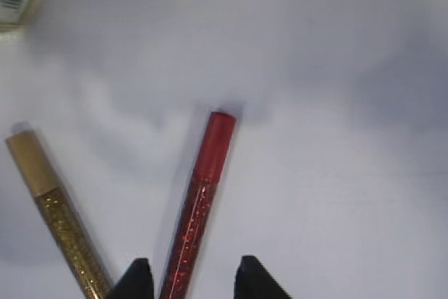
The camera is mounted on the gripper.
Operator: After turning this image 90 degrees to the left, is the gold tube @ (59, 217) in the top or bottom half?
Robot: Bottom.
Operator: If the gold tube @ (59, 217) is tapped gently on its left side as the camera sees it, so it shifts a bit, are the red tube @ (195, 220) and the gold tube @ (59, 217) closer together or further apart afterwards?
Robot: Closer together.
